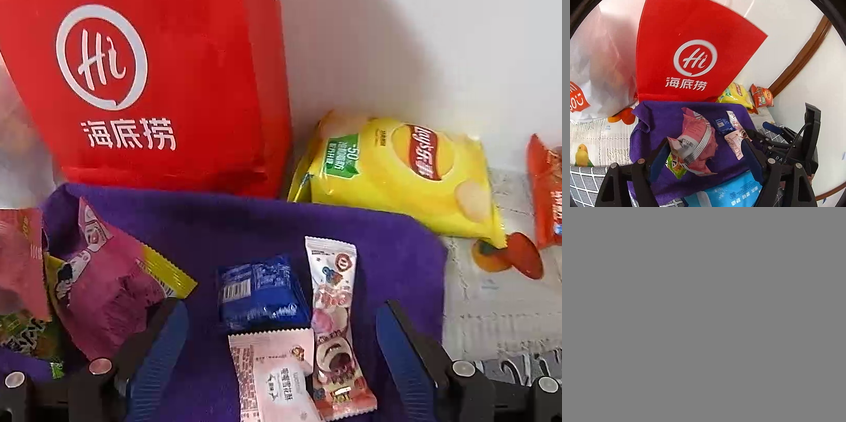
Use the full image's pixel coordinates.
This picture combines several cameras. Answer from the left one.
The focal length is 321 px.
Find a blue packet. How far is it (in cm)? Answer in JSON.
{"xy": [261, 293], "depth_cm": 20.5}
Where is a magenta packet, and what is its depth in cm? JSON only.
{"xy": [111, 277], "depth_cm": 17.4}
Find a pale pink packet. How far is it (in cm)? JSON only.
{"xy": [276, 386], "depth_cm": 16.2}
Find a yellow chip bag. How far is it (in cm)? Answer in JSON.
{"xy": [405, 174], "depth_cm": 23.9}
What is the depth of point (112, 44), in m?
0.16
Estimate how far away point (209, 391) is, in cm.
17.3
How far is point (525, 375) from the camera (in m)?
0.15
